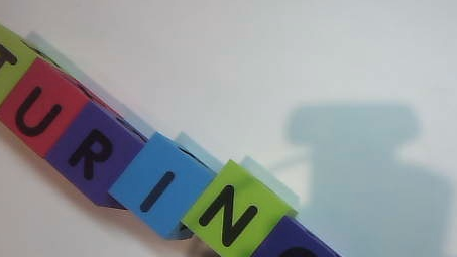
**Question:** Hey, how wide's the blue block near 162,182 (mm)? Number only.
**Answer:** 48

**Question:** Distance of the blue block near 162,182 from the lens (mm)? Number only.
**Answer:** 291

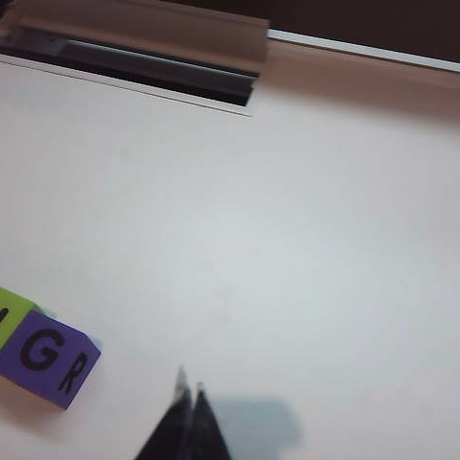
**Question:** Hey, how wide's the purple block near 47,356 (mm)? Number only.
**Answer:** 65

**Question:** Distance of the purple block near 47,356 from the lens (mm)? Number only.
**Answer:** 322

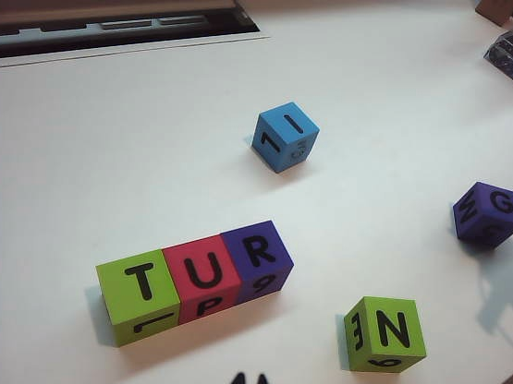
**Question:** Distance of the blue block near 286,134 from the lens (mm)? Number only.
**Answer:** 461

